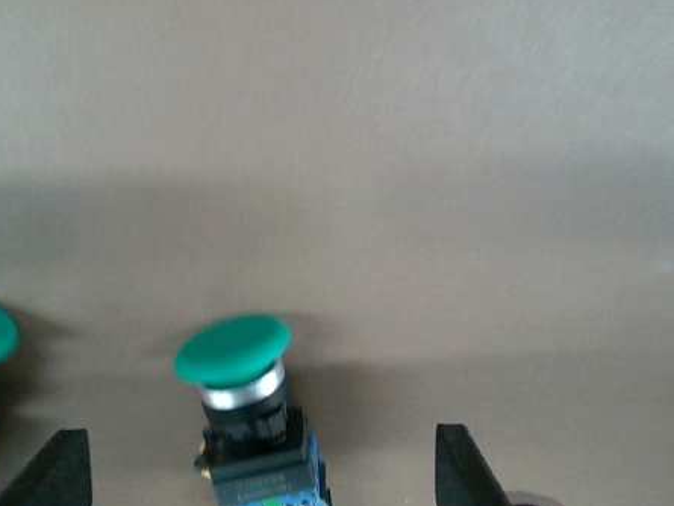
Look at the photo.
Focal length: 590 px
Report the depth value at the spot at (x=468, y=285).
A) 0.361 metres
B) 0.212 metres
Answer: B
What's the distance between the spot at (x=56, y=497) and the spot at (x=273, y=371)?
A) 0.076 metres
B) 0.114 metres
Answer: A
What depth does the camera see the spot at (x=197, y=350) at?
A) 0.331 metres
B) 0.565 metres
C) 0.963 metres
D) 0.194 metres
Answer: D
